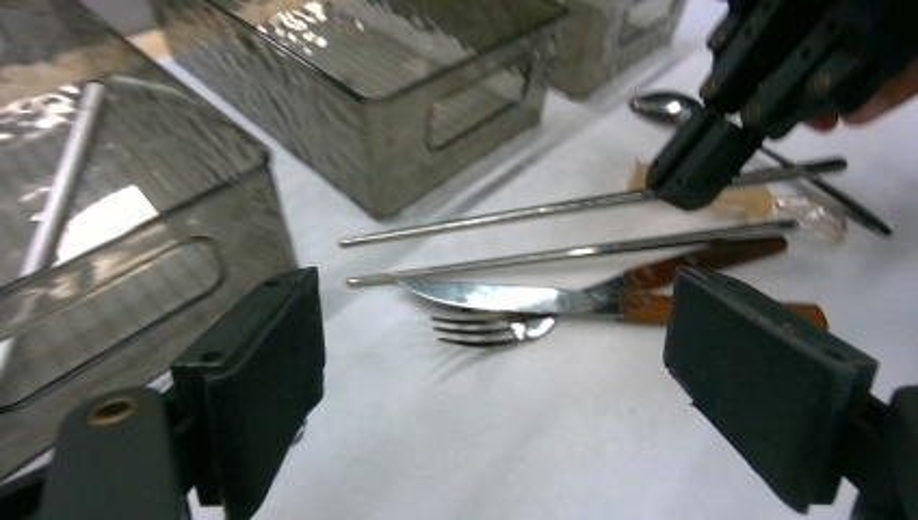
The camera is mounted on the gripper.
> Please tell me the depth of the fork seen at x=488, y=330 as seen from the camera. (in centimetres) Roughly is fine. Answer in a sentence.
The camera sees the fork seen at x=488, y=330 at a depth of 22cm.
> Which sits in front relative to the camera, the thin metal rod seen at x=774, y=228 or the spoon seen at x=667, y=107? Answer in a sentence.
Depth-wise, of the thin metal rod seen at x=774, y=228 and the spoon seen at x=667, y=107, the nearer is the thin metal rod.
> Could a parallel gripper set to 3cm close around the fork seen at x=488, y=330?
Yes
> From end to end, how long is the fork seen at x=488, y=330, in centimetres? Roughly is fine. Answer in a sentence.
The longest measurement of the fork seen at x=488, y=330 is around 5cm.
